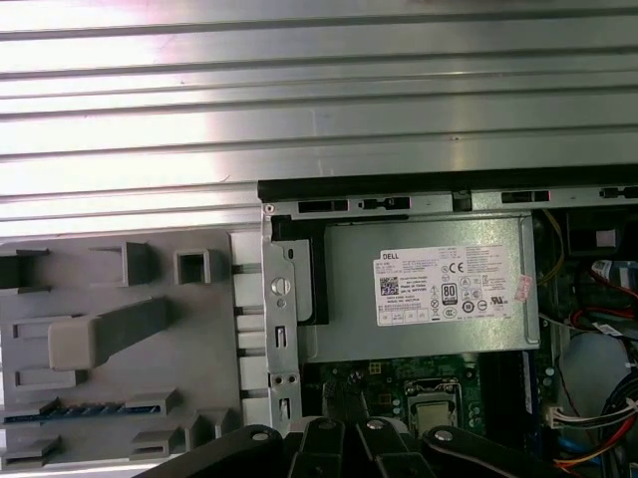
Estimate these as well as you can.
The estimated depth of point (x=530, y=288) from the camera is 22.4 centimetres.
Point (x=203, y=434) appears at a camera distance of 34.9 centimetres.
The nearer to the camera, of point (x=367, y=289) and point (x=177, y=166), is point (x=367, y=289).
The direct distance between point (x=490, y=193) and point (x=367, y=289) works out to 8.6 centimetres.
The camera depth at point (x=595, y=34) is 39.3 centimetres.
Between point (x=490, y=193) and point (x=30, y=459), the object deeper in the scene is point (x=30, y=459).
